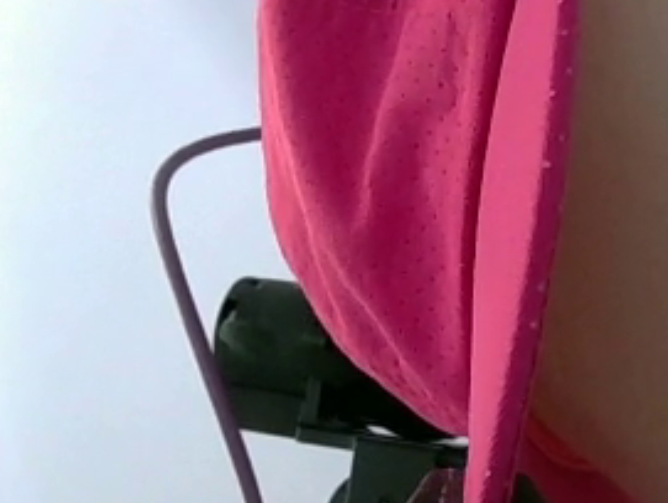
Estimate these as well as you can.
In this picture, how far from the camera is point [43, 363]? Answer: It's roughly 79.3 cm from the lens.
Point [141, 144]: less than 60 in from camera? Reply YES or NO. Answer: YES
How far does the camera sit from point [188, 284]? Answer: That's 73.0 cm.
